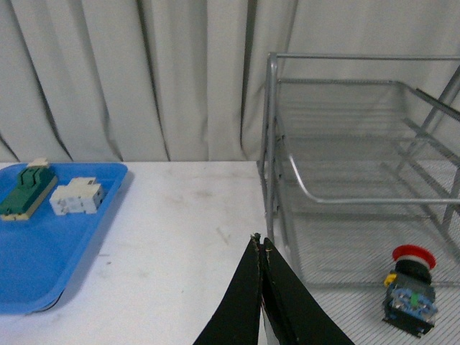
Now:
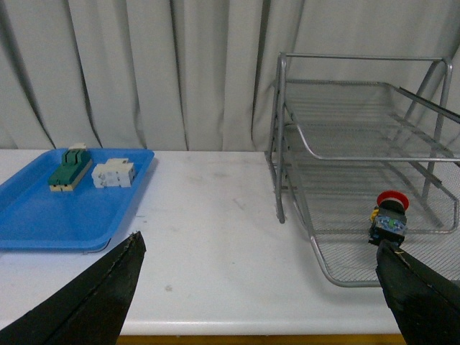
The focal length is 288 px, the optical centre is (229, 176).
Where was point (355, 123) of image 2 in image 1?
[362, 130]
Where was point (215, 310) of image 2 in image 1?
out of view
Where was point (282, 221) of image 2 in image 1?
hidden
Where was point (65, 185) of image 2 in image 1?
[19, 213]
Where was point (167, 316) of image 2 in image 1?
out of view
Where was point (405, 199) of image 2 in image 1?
[431, 257]
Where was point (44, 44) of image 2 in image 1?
out of view
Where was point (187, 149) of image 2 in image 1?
[169, 159]
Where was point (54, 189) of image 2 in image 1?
[6, 218]
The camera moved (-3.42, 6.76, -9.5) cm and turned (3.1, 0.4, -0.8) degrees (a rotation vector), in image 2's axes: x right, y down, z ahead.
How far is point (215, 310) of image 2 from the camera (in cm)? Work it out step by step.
In image 1: out of view, so can't triangulate
Estimated depth ≈ 36.3 cm
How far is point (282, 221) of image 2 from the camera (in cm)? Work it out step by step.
In image 1: hidden, so can't triangulate
Estimated depth ≈ 51.1 cm
